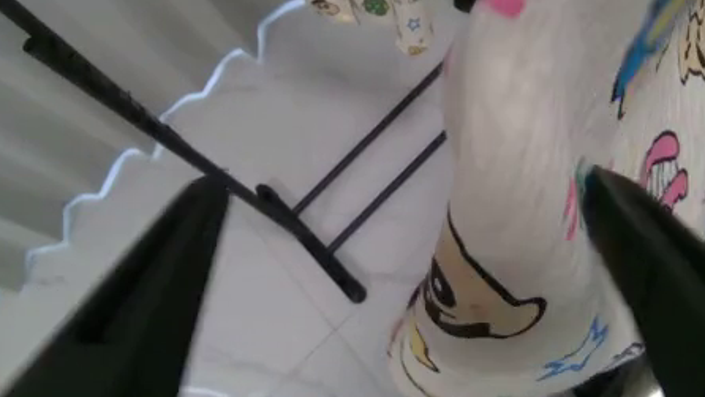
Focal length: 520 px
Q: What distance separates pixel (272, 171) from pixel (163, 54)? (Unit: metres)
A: Straight line: 0.44 m.
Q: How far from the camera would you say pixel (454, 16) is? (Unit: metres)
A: Looks like 1.30 m.
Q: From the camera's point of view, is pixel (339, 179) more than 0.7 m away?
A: Yes
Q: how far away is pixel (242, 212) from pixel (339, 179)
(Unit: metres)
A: approx 0.26 m
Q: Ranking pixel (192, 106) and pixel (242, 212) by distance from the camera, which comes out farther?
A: Pixel (192, 106) is further.
